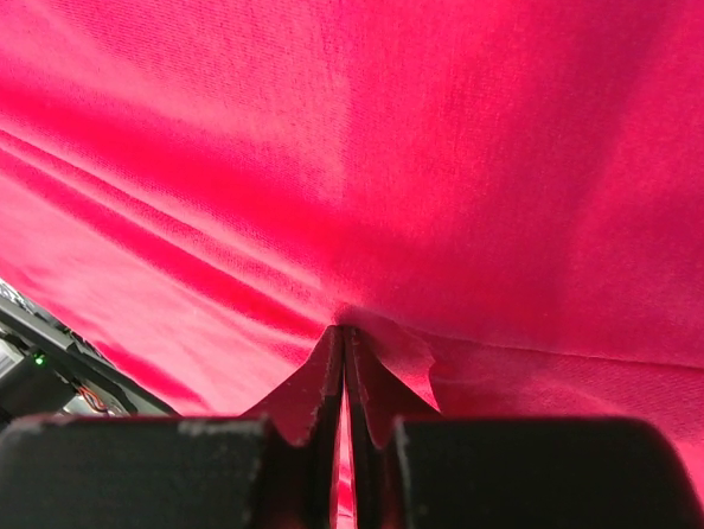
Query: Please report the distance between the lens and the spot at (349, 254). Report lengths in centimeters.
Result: 11.5 cm
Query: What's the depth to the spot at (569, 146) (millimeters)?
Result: 74 mm
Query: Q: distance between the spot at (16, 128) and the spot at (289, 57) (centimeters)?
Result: 12.2 cm
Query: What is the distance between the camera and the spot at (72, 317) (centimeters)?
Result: 30.5 cm
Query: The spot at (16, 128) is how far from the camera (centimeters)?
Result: 15.7 cm
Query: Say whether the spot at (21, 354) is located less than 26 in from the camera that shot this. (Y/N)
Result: Y
